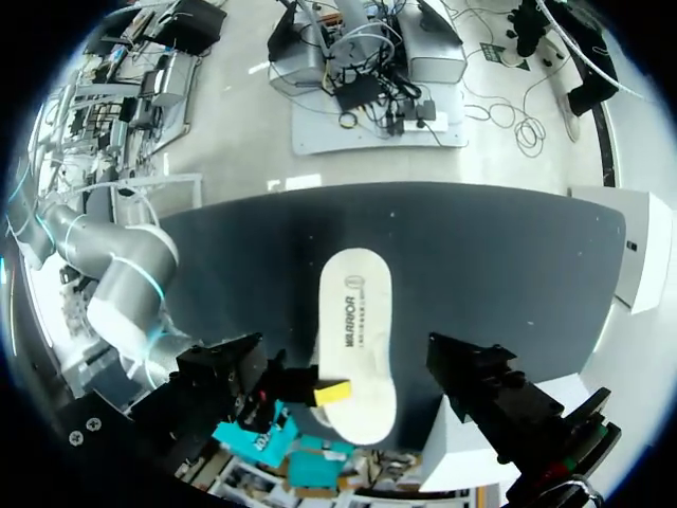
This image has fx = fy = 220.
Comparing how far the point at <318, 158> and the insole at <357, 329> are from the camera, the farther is the point at <318, 158>.
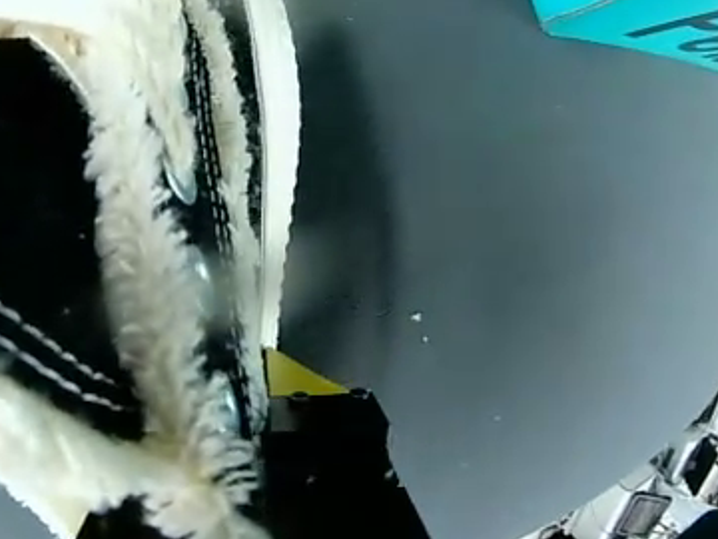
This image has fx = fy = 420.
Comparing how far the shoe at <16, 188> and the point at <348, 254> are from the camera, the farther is the point at <348, 254>.
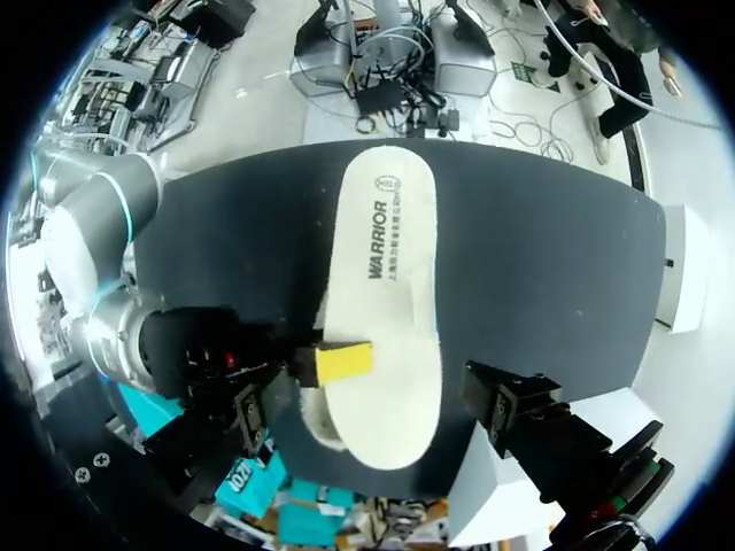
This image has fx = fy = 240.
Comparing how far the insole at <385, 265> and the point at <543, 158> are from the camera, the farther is the point at <543, 158>.
